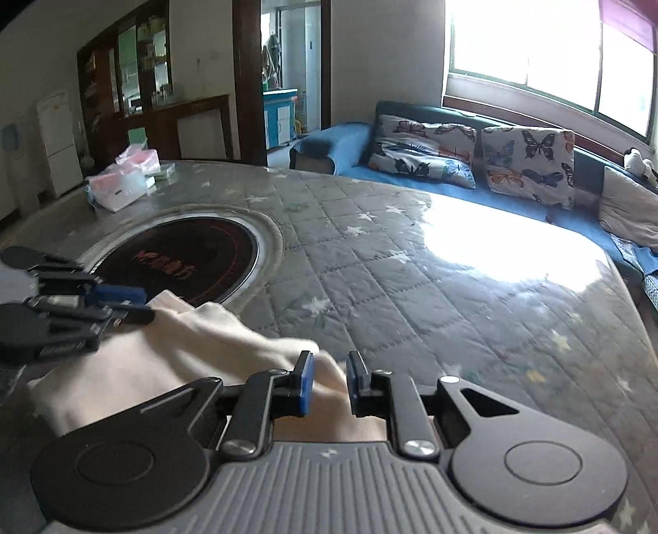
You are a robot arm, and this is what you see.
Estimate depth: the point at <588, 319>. 24.8 cm
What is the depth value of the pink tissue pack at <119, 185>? 44.8 cm
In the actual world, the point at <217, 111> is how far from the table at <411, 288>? 267.6 cm
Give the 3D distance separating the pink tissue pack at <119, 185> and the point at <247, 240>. 32.4 cm
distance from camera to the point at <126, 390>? 16.1 cm
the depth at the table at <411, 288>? 29.3 cm
